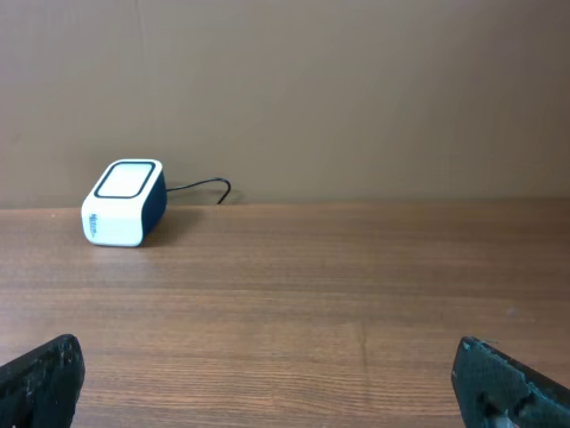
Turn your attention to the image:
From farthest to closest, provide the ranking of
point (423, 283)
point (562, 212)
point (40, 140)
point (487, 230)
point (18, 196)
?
1. point (18, 196)
2. point (40, 140)
3. point (562, 212)
4. point (487, 230)
5. point (423, 283)

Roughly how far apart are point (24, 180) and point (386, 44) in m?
0.63

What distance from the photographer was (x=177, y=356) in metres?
0.34

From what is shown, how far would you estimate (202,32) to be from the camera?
0.55 metres

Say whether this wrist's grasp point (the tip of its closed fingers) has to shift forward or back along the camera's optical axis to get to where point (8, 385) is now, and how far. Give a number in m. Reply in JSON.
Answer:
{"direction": "back", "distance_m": 0.028}

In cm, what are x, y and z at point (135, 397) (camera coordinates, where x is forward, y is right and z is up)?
(30.3, -12.0, -14.8)

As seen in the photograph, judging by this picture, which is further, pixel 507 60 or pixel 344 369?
pixel 507 60

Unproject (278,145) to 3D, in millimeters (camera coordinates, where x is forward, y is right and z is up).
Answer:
(616, -11, 109)

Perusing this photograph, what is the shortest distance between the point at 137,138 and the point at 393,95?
408 mm

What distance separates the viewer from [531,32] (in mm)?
539

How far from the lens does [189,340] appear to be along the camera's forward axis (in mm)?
360

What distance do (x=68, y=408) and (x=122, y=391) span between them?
0.26 m

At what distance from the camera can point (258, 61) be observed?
22.14 inches

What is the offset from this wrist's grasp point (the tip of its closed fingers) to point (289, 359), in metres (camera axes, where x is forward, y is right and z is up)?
(0.242, 0.008, -0.093)

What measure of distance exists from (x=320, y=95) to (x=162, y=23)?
0.826 ft

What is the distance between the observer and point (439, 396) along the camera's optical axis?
0.985 feet

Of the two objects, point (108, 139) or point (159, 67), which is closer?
point (159, 67)

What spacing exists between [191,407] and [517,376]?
27.6 centimetres

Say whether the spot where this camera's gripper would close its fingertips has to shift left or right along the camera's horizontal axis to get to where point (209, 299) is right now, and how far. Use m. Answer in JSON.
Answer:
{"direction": "left", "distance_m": 0.078}

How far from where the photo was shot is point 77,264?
0.48 metres

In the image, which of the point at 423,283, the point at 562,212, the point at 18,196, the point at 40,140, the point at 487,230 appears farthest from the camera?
the point at 18,196

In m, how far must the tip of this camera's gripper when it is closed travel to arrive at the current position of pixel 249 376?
0.25

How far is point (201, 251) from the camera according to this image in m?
0.51

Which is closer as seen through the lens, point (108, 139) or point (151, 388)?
point (151, 388)

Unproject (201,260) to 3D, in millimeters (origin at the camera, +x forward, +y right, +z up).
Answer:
(486, -107, -60)

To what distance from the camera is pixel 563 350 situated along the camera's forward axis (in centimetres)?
34.1

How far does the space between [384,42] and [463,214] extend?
276mm
